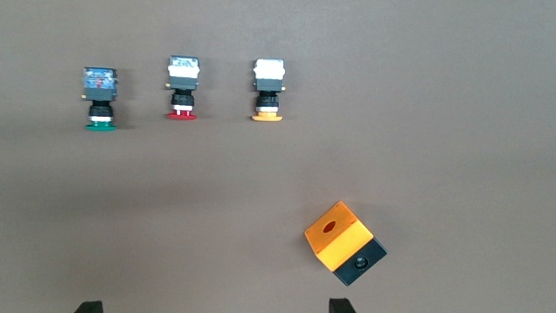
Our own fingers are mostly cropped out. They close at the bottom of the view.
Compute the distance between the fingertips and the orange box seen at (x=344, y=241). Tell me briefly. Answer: 35.6 cm from the fingertips.
